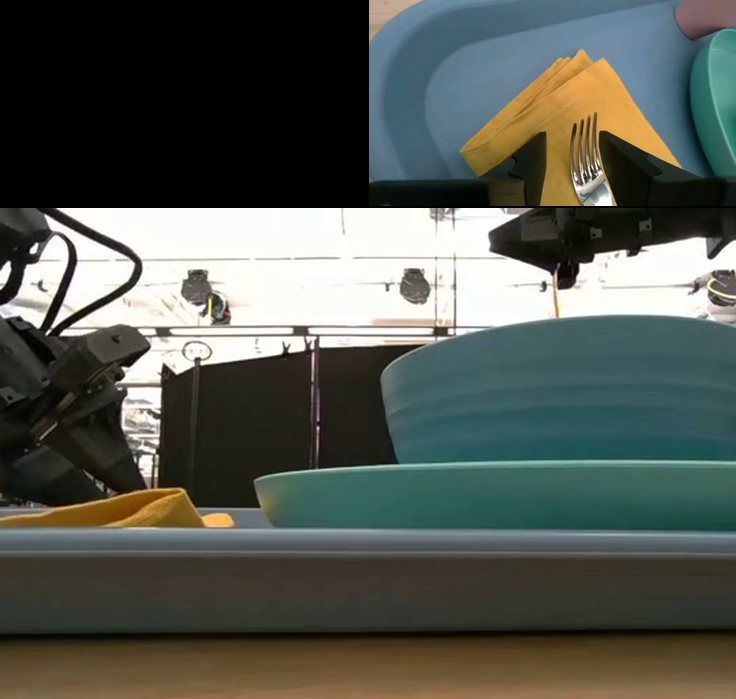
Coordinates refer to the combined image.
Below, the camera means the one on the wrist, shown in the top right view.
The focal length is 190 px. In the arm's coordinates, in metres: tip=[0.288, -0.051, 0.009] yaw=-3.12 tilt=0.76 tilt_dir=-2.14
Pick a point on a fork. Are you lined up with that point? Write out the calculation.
Fork: at (591, 187)
Spot straight below the gripper: (564, 138)
Error right in the picture: about 0.018 m
Error up in the picture: about -0.030 m
Picture right, in the arm's axes = (cos(yaw), sin(yaw)) = (cos(-3.12), sin(-3.12)) = (-1.000, -0.022)
Picture up, in the arm's axes = (-sin(yaw), cos(yaw)) = (0.022, -1.000)
Move = error right * picture right + error up * picture up = 0.018 * (-1.000, -0.022) + (-0.030) * (0.022, -1.000) = (-0.019, 0.030) m
Target = tip + move = (0.288, -0.051) + (-0.019, 0.030) = (0.269, -0.021) m
Distance to move = sqrt((-0.019)^2 + 0.030^2) = 0.036 m
Lined up (within 0.02 m)? 0.036 >= 0.02, so no
